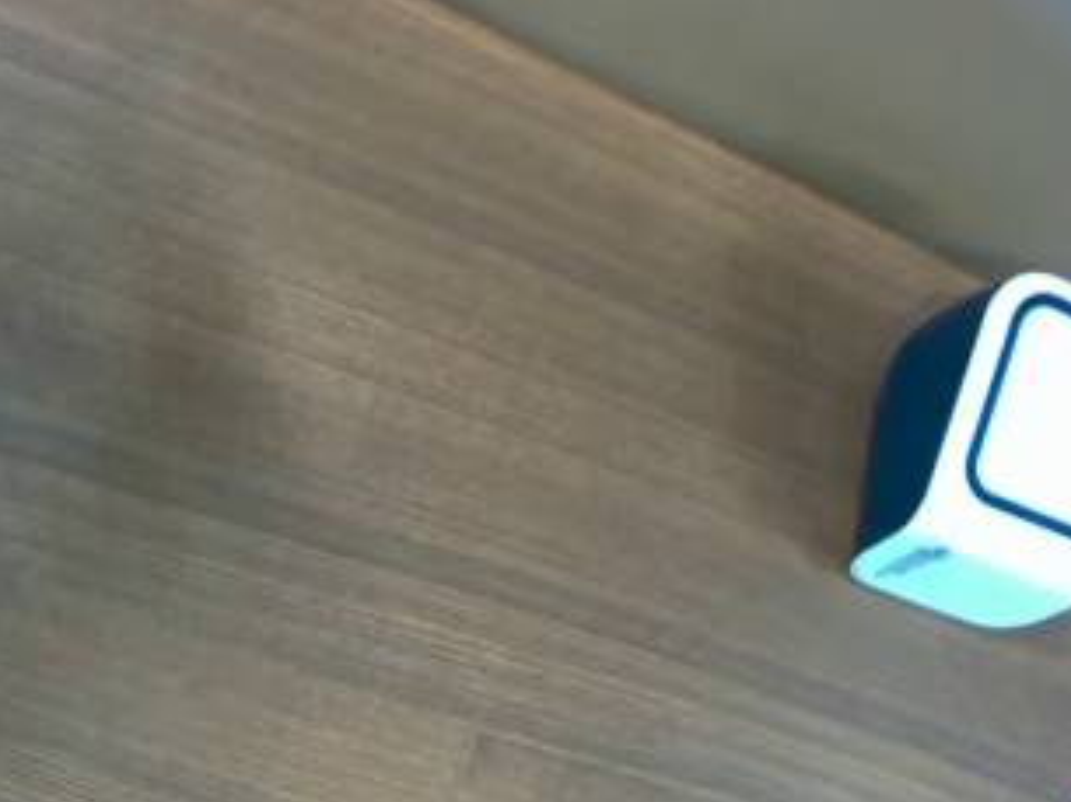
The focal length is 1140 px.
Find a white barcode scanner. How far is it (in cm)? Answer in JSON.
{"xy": [1027, 390], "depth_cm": 42.6}
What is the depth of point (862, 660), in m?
0.462
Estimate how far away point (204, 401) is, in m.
0.406
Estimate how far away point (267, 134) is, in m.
0.444
